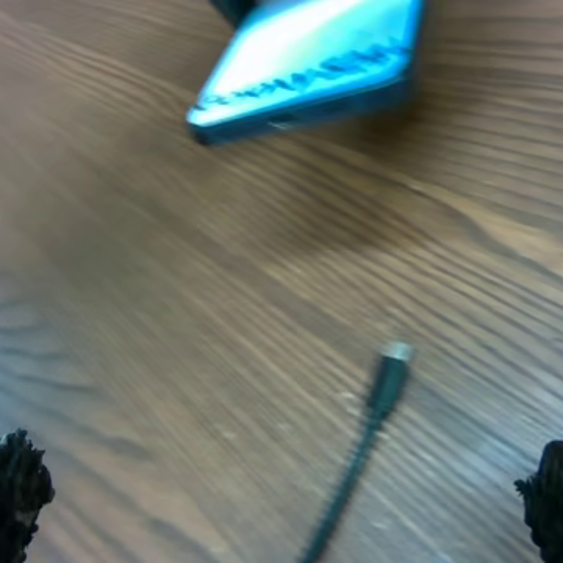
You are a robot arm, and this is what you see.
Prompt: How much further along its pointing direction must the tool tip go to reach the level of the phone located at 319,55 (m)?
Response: 0.099 metres

